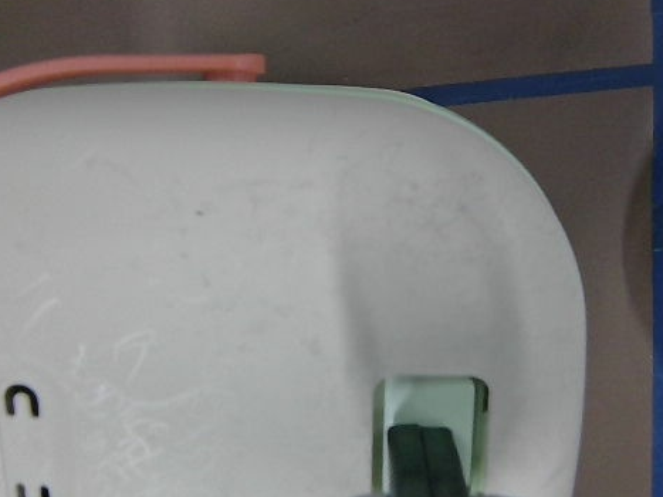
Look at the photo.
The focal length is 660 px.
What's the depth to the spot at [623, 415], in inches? Approx. 13.2 in.
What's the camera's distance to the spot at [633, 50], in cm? Approx. 28.8 cm.
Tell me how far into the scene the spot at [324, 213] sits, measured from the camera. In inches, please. Approx. 5.5 in.
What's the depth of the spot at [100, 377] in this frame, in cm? Approx. 15.2 cm.
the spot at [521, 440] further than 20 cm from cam No.
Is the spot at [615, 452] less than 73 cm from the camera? Yes.
